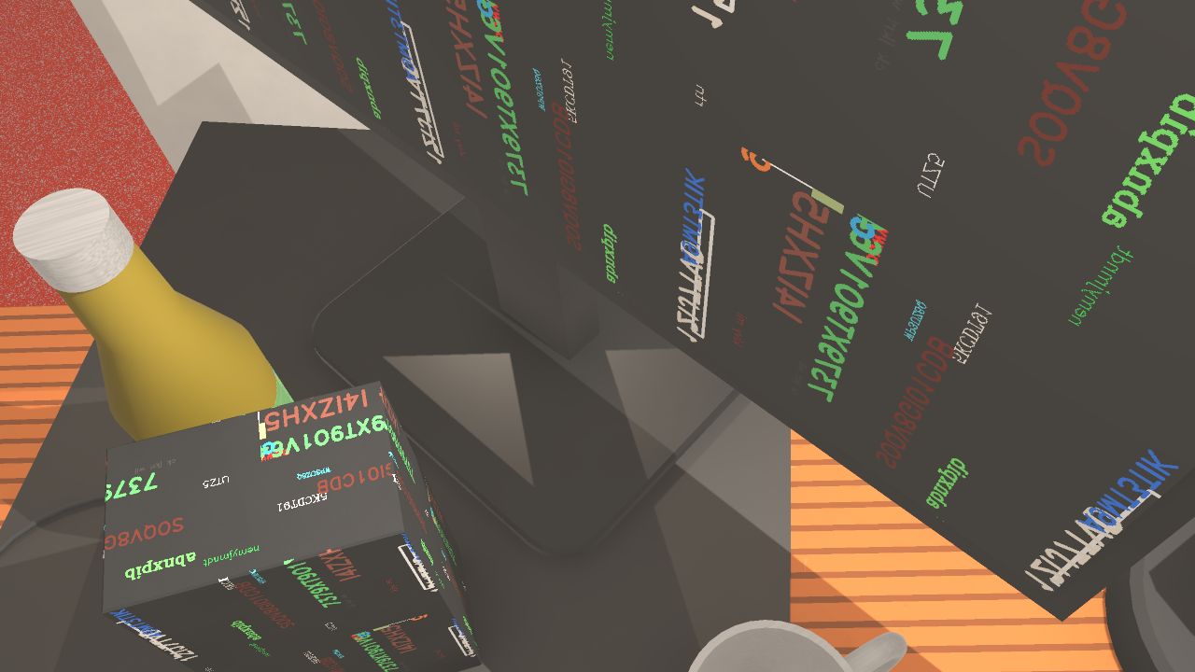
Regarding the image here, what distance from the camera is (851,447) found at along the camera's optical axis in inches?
13.54

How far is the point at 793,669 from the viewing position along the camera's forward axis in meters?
0.39

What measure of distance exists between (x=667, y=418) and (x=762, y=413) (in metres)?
0.05

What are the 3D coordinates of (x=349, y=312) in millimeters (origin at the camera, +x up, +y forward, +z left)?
(14, 545, 146)

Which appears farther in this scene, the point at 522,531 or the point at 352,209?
the point at 352,209

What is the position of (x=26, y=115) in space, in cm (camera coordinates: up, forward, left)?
(38.2, 160.2, 98.8)

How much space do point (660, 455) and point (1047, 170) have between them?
30.4 cm

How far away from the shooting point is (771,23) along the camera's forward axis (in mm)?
234

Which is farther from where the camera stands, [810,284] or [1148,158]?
[810,284]

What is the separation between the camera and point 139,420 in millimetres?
351

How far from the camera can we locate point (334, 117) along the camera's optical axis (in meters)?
0.79

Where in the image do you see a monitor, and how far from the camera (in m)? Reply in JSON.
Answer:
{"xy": [789, 249], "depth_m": 0.291}

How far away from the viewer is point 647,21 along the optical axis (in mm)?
267

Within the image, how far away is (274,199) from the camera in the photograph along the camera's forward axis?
24.07 inches

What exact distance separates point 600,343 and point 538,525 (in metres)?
0.11

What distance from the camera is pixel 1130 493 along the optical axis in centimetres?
25.5

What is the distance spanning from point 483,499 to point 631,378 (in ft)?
0.34

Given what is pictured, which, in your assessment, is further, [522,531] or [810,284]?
[522,531]
